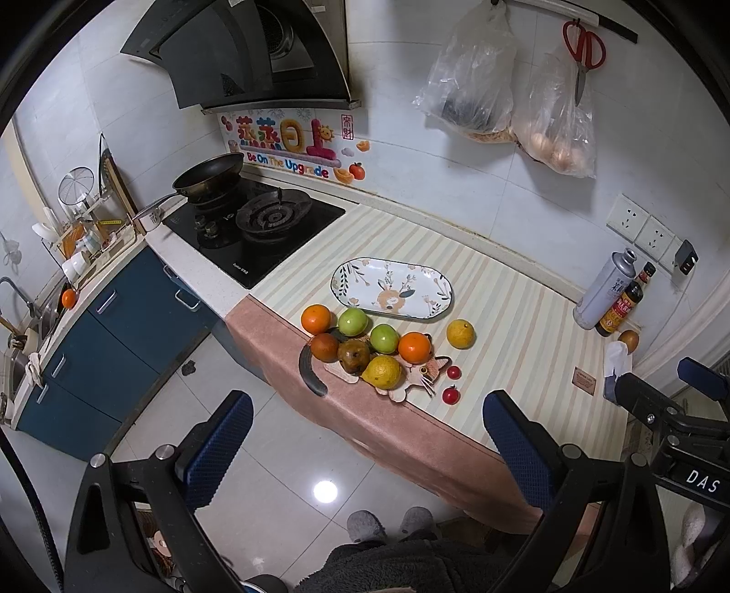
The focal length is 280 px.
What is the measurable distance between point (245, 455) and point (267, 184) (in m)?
1.215

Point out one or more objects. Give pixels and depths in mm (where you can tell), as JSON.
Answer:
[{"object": "lemon", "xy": [382, 372], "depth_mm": 482}, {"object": "yellow citrus", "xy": [461, 334], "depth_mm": 531}, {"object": "brown pear", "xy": [354, 356], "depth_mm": 499}, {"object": "empty oval patterned plate", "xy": [393, 288], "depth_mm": 655}, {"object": "cat-shaped board", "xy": [422, 370], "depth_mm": 540}, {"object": "pan", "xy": [208, 176]}]

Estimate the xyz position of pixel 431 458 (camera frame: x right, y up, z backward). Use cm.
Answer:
(11.4, -26.0, -43.5)

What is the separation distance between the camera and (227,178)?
860 millimetres

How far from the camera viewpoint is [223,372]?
4.510 ft

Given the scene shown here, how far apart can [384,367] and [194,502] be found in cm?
43.4

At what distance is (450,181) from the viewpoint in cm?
65.4

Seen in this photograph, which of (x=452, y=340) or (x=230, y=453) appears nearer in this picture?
(x=230, y=453)

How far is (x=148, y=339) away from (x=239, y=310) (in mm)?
933

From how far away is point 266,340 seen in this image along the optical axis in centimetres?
58.5

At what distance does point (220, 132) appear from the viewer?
3.337ft

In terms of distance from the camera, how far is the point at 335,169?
85.2 cm

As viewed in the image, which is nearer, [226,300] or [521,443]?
[521,443]

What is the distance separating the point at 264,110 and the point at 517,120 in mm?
872

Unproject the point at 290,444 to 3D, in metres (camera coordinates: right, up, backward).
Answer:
(-0.351, -0.621, -1.159)

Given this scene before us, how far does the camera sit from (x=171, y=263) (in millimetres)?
756

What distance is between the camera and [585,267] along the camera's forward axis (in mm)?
559

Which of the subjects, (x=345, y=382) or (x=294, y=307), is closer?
(x=345, y=382)
